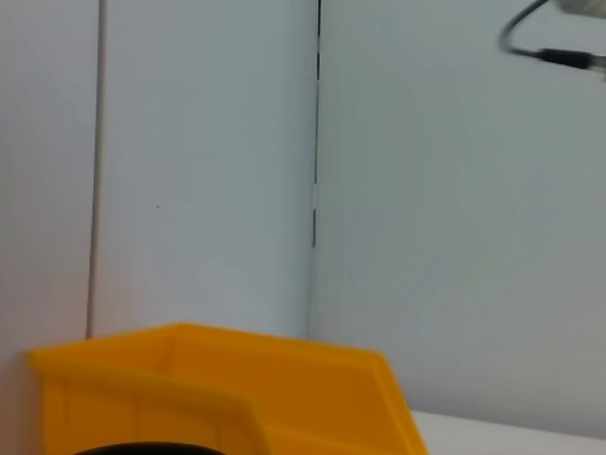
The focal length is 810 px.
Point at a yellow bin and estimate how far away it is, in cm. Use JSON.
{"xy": [153, 379], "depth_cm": 46.3}
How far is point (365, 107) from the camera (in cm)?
93.0
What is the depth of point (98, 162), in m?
0.591
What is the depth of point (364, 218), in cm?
92.1
